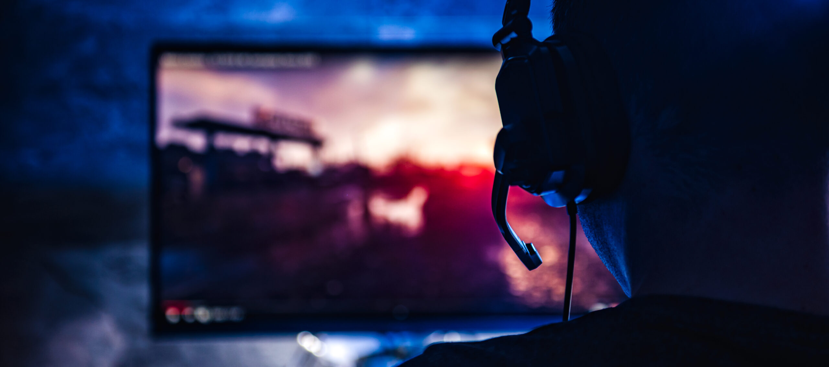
What depth does the camera see the black cable at?
Answer:
31.3 cm.
Which is closer to the camera if you compare the monitor and the headphone ear cup?
Answer:
The headphone ear cup.
Of pixel (439,225) and pixel (597,69), which lies nearer to the camera?
Answer:
Pixel (597,69).
In this photo, does pixel (748,284) lie less than 10 cm from the point the shot was taken from? Reply YES or NO.
Answer:
NO.
